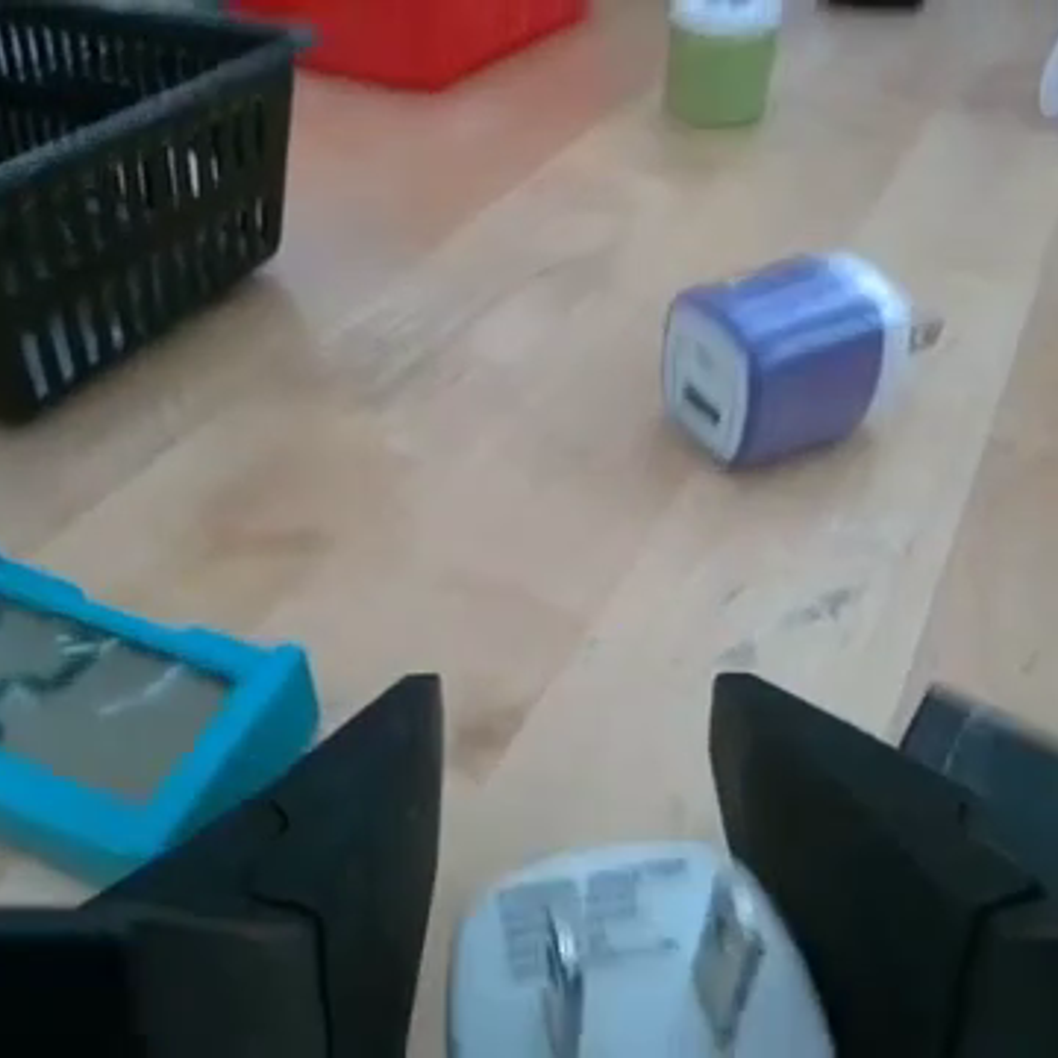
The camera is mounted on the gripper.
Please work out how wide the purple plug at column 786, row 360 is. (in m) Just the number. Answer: 0.048
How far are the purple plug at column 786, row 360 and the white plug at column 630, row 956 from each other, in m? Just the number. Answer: 0.116
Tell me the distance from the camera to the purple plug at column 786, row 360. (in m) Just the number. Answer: 0.163
